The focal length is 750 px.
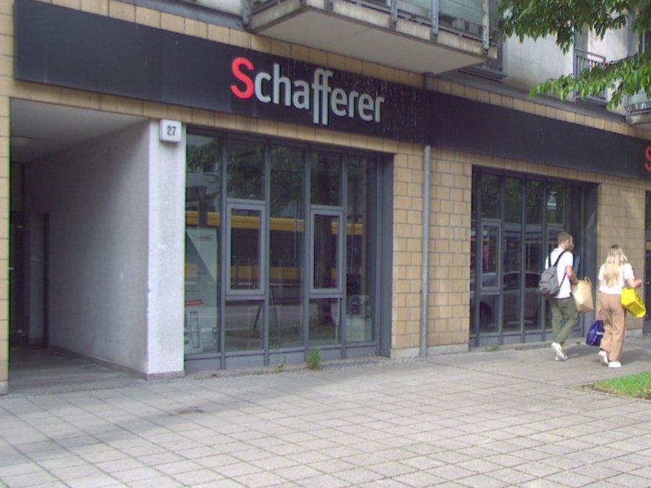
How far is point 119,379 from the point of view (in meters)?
8.86

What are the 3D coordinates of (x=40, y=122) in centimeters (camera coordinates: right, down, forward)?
(-346, -142, 954)

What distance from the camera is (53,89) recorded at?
826 cm

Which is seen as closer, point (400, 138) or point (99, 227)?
point (99, 227)

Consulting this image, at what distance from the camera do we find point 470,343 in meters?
12.6

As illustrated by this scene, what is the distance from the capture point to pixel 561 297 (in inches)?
439

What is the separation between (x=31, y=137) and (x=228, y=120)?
305cm

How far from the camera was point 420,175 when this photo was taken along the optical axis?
11.3 metres

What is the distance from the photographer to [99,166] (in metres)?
10.3

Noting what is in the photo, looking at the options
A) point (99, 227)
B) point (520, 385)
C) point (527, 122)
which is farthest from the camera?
point (527, 122)

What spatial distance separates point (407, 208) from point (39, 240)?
20.7 ft

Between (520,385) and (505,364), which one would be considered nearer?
(520,385)

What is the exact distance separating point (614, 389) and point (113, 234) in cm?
651

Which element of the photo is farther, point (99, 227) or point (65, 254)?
point (65, 254)

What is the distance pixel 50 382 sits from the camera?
861 centimetres

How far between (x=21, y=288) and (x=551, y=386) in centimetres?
908

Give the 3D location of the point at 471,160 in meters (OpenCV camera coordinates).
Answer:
(2.36, -1.29, 11.96)

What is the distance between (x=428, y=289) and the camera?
36.9ft

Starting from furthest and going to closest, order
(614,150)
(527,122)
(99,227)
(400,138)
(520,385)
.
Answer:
1. (614,150)
2. (527,122)
3. (400,138)
4. (99,227)
5. (520,385)

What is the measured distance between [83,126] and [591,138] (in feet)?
29.4

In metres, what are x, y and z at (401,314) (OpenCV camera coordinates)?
(1.16, 1.01, 11.12)

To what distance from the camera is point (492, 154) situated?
1229 centimetres

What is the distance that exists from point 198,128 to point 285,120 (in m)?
1.12
